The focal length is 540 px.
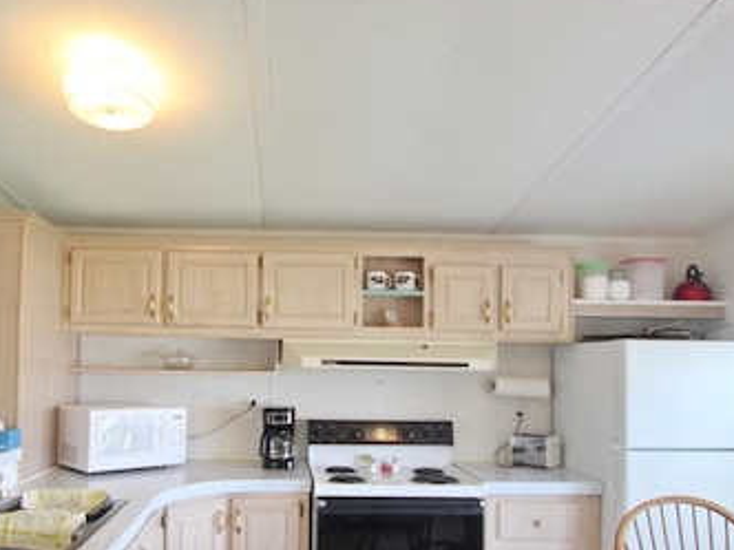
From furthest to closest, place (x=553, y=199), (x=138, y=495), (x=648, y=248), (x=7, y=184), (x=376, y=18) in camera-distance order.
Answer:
(x=648, y=248) → (x=553, y=199) → (x=7, y=184) → (x=138, y=495) → (x=376, y=18)

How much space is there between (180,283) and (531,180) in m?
1.80

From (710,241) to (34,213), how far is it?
363 centimetres

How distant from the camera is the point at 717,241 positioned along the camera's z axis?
11.0 feet

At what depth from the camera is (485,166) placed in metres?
2.50

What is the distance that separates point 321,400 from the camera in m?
3.11

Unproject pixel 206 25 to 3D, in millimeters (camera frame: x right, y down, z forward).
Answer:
(-482, -714, 1615)

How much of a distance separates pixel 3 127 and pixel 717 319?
3666mm

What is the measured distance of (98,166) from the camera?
2.32m

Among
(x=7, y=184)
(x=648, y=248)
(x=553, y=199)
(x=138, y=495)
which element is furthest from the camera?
(x=648, y=248)

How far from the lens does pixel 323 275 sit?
9.57 ft

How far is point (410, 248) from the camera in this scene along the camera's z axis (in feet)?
10.0

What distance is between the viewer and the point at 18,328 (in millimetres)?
2158

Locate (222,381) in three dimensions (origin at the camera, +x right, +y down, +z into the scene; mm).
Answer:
(-871, 637, 3048)

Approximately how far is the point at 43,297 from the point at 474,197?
2.14m

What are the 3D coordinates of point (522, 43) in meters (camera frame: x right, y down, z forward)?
(0.44, -0.68, 1.79)

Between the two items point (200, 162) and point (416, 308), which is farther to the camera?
point (416, 308)

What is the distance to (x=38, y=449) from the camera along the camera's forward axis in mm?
2286

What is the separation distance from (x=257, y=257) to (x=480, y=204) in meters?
1.18

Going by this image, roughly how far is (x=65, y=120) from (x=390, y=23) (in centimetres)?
126

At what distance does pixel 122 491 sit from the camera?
2086mm

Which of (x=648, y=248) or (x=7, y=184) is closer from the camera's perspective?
(x=7, y=184)

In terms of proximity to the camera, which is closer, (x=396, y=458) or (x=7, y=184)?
(x=7, y=184)
